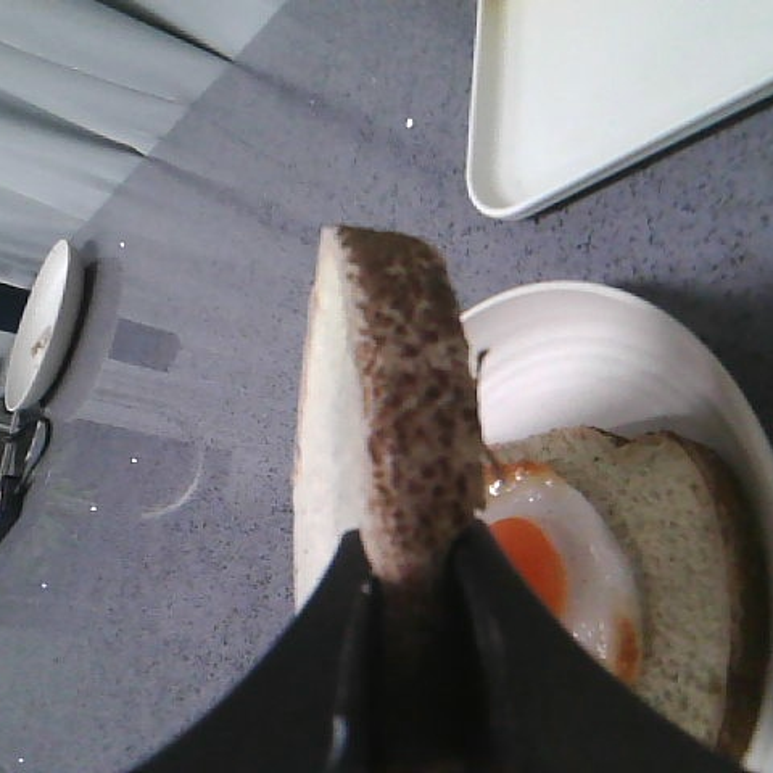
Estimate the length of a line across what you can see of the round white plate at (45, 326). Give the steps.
Real span ≈ 19.1 cm
Opposite edges: (21, 408), (70, 248)
Span in pixels = √((70 - 21)² + (408 - 248)²) = 167 px
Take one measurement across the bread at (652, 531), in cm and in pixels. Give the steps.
Real span ≈ 8.1 cm
Opposite edges: (591, 428), (757, 708)
Span in pixels = √((757 - 591)² + (708 - 428)²) = 326 px
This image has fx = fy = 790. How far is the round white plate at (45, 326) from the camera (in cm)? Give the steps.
Distance = focal length × real span / span in pixels = 790 × 19.1 / 167 = 90.4 cm
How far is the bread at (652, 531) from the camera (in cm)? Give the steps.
Distance = focal length × real span / span in pixels = 790 × 8.1 / 326 = 19.6 cm
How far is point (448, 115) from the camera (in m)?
0.384
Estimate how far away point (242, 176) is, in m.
0.598
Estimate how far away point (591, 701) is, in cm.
7.0
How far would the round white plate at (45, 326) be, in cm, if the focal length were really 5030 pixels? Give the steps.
Distance = focal length × real span / span in pixels = 5030 × 19.1 / 167 = 575.3 cm
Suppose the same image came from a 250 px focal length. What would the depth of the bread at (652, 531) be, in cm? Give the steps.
Distance = focal length × real span / span in pixels = 250 × 8.1 / 326 = 6.2 cm
